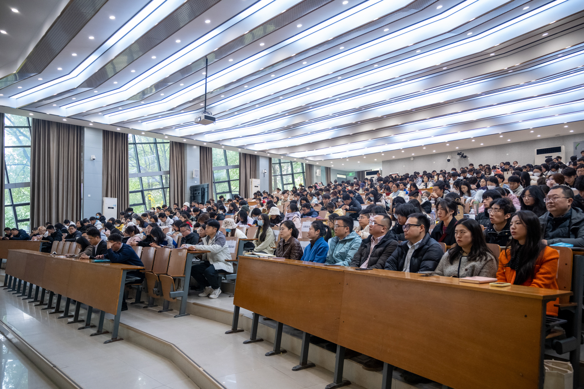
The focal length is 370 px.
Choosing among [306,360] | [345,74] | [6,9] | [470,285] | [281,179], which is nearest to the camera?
[470,285]

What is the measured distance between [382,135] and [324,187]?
2.96 m

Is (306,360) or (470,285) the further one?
(306,360)

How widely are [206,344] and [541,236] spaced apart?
277 centimetres

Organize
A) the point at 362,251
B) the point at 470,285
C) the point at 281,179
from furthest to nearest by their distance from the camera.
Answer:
the point at 281,179 → the point at 362,251 → the point at 470,285

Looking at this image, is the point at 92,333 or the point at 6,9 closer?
the point at 92,333

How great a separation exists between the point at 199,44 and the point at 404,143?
35.3 ft

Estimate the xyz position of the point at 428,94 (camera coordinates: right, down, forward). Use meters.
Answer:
(3.77, -2.75, 10.20)

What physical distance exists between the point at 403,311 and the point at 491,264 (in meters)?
0.73

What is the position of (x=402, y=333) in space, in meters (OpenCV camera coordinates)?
(0.59, 0.75, 1.99)

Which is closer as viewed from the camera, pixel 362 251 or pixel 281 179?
pixel 362 251

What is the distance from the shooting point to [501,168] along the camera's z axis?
1217 cm

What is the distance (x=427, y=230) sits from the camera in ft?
9.09

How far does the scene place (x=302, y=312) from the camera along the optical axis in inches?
108

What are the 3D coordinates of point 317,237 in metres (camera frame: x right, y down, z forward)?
(0.26, 0.44, 3.78)

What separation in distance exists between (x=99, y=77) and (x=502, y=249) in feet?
29.2

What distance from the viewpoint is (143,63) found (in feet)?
26.2

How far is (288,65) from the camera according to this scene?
8.23 m

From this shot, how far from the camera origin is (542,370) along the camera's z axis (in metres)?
1.46

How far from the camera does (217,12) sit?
241 inches

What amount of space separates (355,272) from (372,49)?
20.8 ft

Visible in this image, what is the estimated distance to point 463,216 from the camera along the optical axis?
15.9 feet

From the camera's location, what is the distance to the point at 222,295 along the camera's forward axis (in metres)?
4.93
